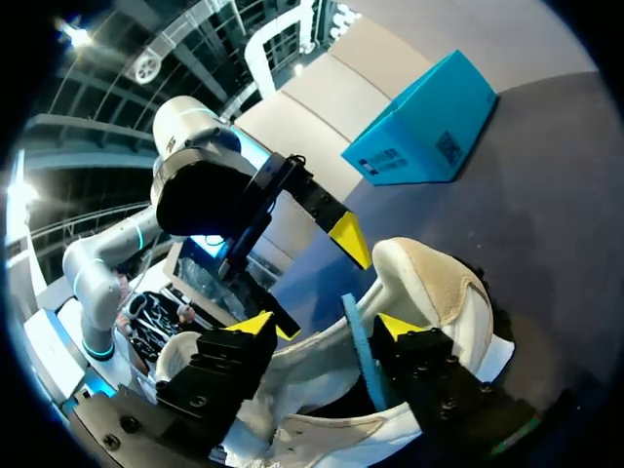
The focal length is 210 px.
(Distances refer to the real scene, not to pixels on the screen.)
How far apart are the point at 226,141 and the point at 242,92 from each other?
18.613 feet

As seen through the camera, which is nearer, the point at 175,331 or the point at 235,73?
the point at 175,331

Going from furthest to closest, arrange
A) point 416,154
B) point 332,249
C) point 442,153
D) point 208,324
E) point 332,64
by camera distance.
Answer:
point 208,324 > point 332,64 > point 332,249 > point 416,154 > point 442,153

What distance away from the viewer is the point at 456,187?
0.25m

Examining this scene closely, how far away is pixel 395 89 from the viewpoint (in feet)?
5.65

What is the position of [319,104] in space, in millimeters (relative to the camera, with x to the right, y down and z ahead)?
(-72, -1430, 1839)

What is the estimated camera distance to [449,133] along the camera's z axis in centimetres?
25.3

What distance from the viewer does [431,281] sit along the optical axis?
0.09m

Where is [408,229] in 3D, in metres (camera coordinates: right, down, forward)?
(0.129, -0.016, 0.305)

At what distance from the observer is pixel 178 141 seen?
0.16 meters

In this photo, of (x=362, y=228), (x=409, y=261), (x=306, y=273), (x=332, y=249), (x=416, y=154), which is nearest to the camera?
(x=409, y=261)

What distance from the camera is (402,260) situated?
9.7 centimetres

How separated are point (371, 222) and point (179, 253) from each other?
8.210ft

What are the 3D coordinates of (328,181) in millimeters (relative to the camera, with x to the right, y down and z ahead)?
(19, -544, 1877)

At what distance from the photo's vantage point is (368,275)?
320 mm

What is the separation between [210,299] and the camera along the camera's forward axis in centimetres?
226.0

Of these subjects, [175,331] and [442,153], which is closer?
[442,153]

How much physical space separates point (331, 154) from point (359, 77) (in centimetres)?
108.7

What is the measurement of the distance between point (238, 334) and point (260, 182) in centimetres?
11.3

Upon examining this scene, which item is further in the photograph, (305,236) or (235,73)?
(235,73)

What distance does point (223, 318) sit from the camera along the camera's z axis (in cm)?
234.9

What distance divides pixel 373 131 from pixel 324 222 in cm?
27.0

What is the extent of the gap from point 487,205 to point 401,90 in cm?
227.4
